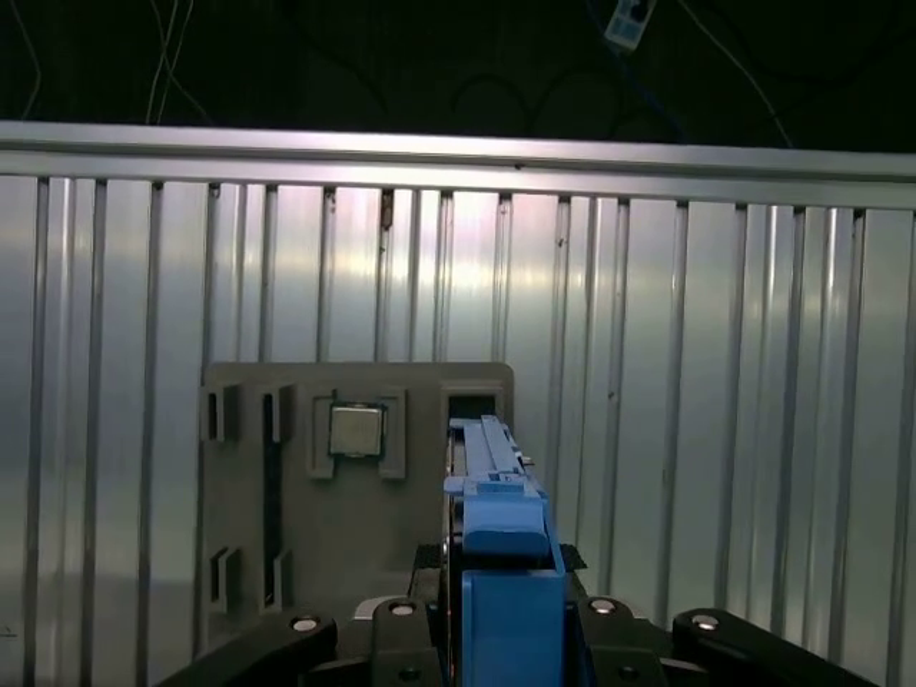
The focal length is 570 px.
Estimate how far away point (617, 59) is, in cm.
119.5
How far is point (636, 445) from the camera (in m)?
0.38
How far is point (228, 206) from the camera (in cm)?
38.8
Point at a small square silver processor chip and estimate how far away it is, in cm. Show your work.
Pixel: (358, 428)
Edge pixels: (331, 429), (383, 432)
Span in pixels = sqrt((383 - 331)**2 + (432 - 429)**2) = 52 px
Physical span ~ 3.3 cm
Depth = focal length * physical span / span in pixels = 570 * 3.3 / 52 = 36.2 cm
